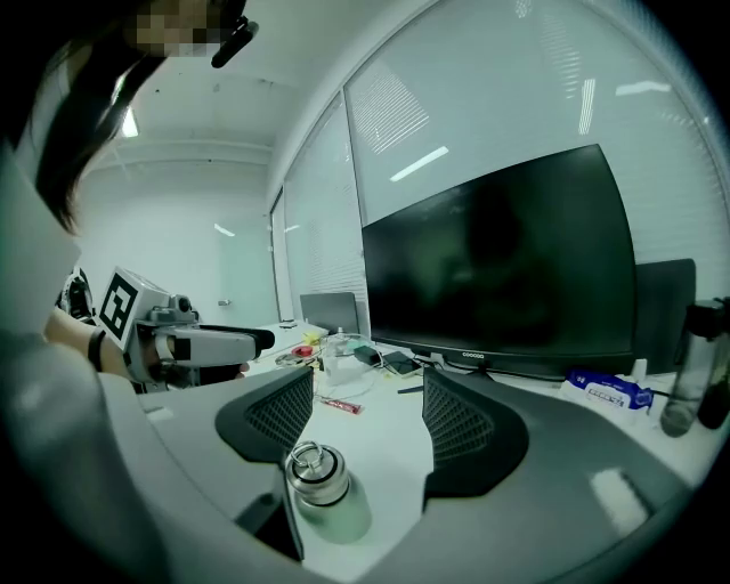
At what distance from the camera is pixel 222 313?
1.972m

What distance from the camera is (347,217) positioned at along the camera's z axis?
832mm

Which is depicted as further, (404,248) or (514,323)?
(404,248)

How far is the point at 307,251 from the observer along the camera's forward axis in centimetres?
125.6

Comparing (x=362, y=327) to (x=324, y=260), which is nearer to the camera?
(x=362, y=327)

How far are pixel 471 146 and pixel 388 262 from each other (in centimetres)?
42.9

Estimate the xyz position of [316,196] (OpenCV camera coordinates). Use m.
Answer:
(-0.341, -0.612, 1.089)

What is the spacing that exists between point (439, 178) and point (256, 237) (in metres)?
2.614

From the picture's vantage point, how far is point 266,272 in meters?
2.334

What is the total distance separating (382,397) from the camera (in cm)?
37.0

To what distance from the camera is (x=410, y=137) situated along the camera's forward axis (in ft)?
1.677

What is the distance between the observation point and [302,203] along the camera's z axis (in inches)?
50.65

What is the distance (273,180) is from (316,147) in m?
1.338

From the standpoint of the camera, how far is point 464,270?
0.312m

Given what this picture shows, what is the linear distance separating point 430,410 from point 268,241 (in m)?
2.829

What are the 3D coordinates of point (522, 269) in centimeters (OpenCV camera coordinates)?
(26.7, -2.6, 23.2)

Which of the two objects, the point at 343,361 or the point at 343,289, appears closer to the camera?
the point at 343,361
